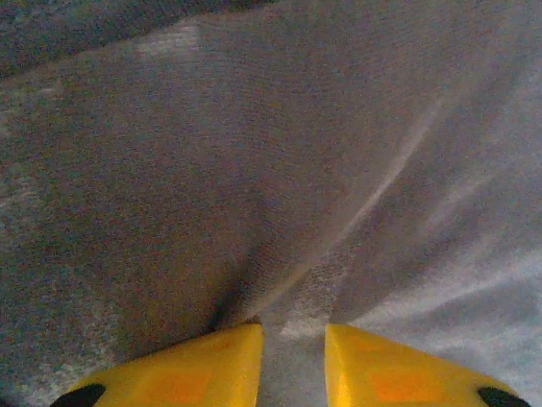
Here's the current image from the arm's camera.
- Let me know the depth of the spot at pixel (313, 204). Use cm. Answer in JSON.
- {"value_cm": 10.0}
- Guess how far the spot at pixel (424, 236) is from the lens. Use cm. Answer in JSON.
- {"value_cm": 11.7}
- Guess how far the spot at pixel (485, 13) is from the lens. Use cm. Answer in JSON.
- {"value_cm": 9.2}
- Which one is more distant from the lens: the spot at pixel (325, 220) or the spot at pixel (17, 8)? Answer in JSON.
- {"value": "spot at pixel (325, 220)"}
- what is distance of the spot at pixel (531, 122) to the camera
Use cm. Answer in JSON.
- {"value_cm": 10.8}
